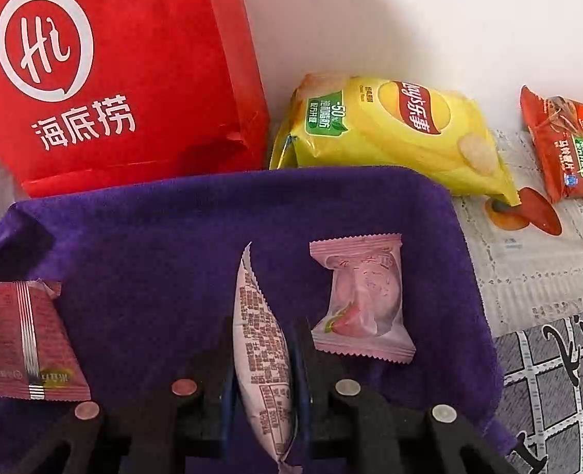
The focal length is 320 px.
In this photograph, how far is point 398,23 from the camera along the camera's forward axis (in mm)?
224

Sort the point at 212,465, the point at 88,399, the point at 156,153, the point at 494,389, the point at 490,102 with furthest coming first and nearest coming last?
1. the point at 490,102
2. the point at 156,153
3. the point at 88,399
4. the point at 212,465
5. the point at 494,389

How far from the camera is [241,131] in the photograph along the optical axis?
183 mm

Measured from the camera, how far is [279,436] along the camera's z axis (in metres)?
0.07

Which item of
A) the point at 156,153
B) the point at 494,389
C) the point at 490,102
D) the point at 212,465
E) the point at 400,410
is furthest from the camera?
the point at 490,102

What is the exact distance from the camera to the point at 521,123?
279 mm

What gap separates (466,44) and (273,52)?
0.19 metres

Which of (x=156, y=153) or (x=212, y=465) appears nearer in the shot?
(x=212, y=465)

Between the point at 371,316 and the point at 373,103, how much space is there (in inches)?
6.12

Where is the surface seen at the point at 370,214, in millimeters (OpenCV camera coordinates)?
(47, -13, 184)

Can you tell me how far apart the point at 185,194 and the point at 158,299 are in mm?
71

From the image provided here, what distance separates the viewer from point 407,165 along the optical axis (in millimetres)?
201

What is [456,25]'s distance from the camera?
21.7cm

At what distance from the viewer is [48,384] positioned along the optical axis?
0.13 m

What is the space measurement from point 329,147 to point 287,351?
0.15 meters

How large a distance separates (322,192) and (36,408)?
0.766 ft

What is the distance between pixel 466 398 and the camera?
0.10 meters

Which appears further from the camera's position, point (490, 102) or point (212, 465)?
point (490, 102)

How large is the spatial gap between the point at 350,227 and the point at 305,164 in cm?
5.5

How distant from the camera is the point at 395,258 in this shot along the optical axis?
0.17 metres

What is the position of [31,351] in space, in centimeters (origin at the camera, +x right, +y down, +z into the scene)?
(-14.8, 6.6, 12.8)

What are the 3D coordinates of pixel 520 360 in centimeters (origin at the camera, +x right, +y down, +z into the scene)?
(13.1, 6.7, 13.4)

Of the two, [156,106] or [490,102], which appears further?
[490,102]
